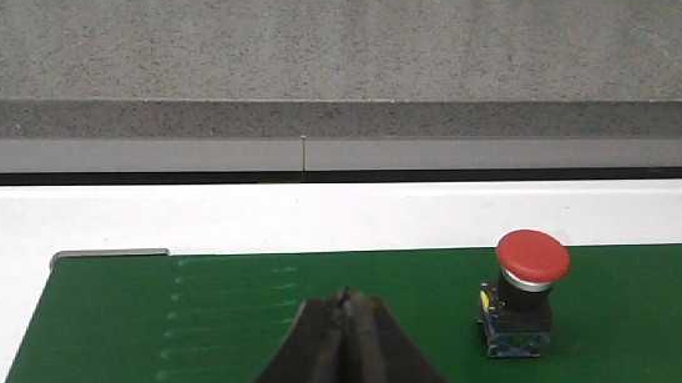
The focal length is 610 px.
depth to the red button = 13.3 in.
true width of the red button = 1.5 in.
